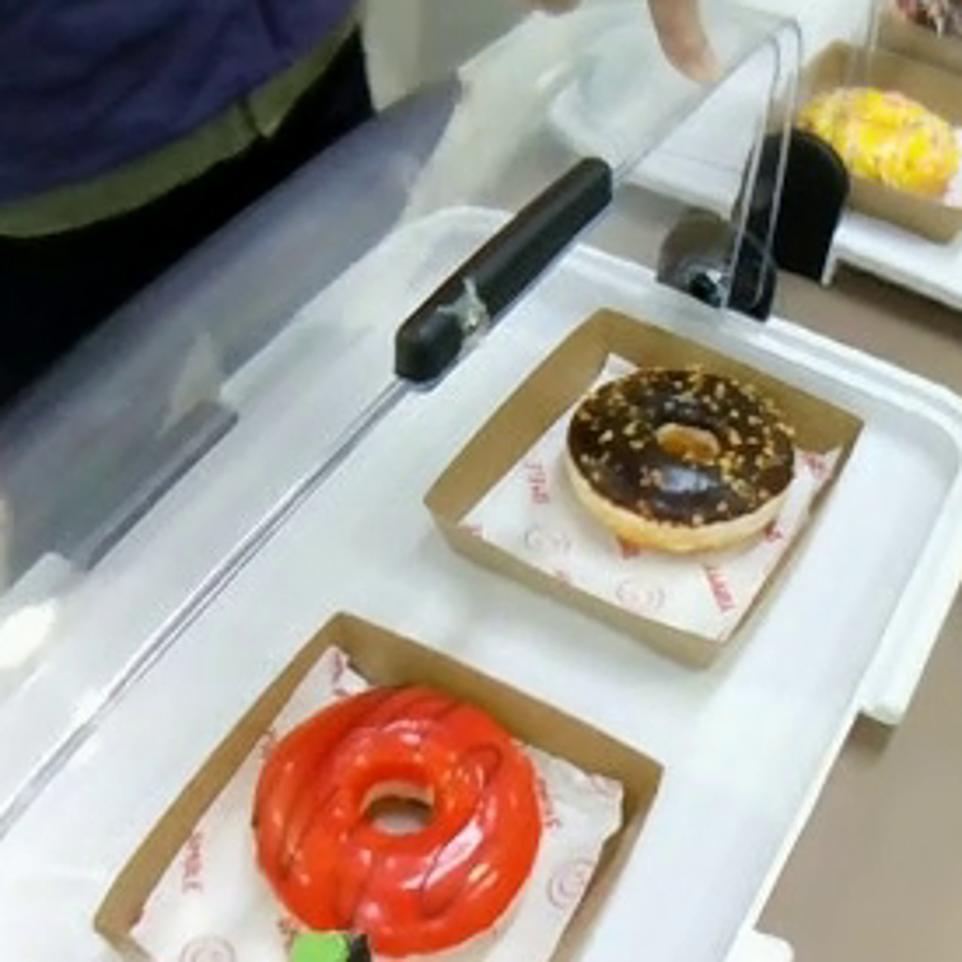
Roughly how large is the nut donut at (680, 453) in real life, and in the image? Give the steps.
Actual size ≈ 9.1 cm
Opposite edges: (568, 460), (792, 460)
Apparent size = 792 - 568 = 224 px
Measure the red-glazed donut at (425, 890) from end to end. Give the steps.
Actual size ≈ 8.9 cm
Opposite edges: (257, 822), (540, 822)
Apparent size = 540 - 257 = 283 px
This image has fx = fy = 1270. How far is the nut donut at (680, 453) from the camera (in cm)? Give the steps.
Depth = focal length · actual size / apparent size = 1270 · 9.1 / 224 = 51.6 cm
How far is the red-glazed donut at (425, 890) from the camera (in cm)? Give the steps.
Depth = focal length · actual size / apparent size = 1270 · 8.9 / 283 = 39.9 cm
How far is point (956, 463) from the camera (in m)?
0.540
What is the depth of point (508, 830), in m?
0.389
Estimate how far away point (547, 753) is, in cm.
42.9
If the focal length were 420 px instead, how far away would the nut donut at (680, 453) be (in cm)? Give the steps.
Depth = focal length · actual size / apparent size = 420 · 9.1 / 224 = 17.1 cm
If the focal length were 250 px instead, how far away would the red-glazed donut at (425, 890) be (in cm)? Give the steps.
Depth = focal length · actual size / apparent size = 250 · 8.9 / 283 = 7.9 cm
